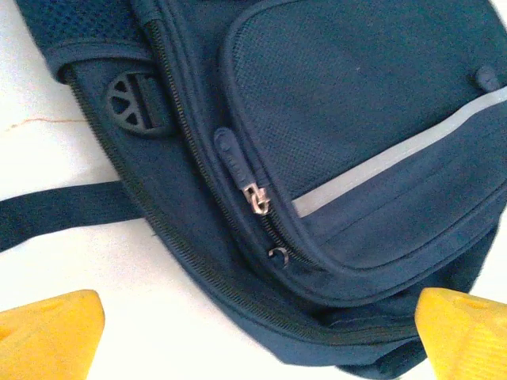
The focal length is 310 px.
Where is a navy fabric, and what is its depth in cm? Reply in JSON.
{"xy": [30, 215], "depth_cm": 17.1}
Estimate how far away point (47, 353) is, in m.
0.072
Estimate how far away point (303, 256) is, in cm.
15.7
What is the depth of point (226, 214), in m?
0.160
